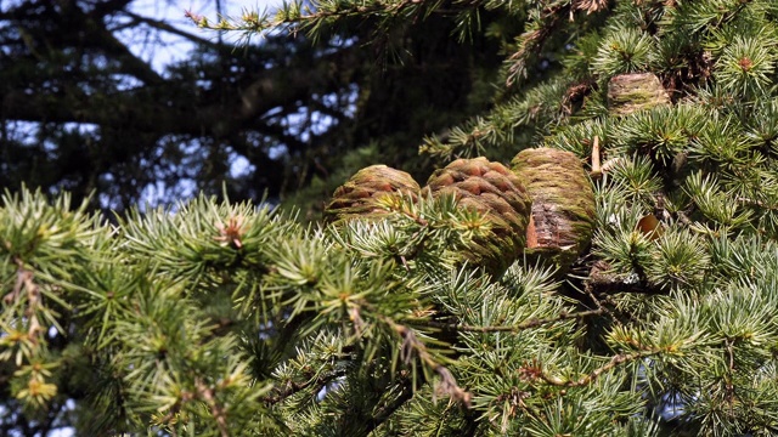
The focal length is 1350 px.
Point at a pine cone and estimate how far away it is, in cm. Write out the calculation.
Position in the image: (557, 204)
Endpoints: (547, 148), (567, 267)
Apparent size = sqrt((567 - 547)^2 + (267 - 148)^2) = 121 px
True size: about 8.4 cm
Distance from the camera = focal length * true size / apparent size = 1350 * 8.4 / 121 = 93.7 cm
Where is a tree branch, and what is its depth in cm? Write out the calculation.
Position in the image: (513, 327)
Endpoints: (421, 324), (605, 312)
Apparent size = sqrt((605 - 421)^2 + (324 - 312)^2) = 184 px
True size: about 11.0 cm
Distance from the camera = focal length * true size / apparent size = 1350 * 11.0 / 184 = 80.7 cm
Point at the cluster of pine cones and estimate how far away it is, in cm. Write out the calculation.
Position in the image: (502, 197)
Endpoints: (337, 189), (592, 214)
Apparent size = sqrt((592 - 337)^2 + (214 - 189)^2) = 256 px
True size: about 16.7 cm
Distance from the camera = focal length * true size / apparent size = 1350 * 16.7 / 256 = 88.1 cm
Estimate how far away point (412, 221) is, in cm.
75.1
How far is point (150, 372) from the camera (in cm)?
67.2
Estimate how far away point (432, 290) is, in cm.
78.6
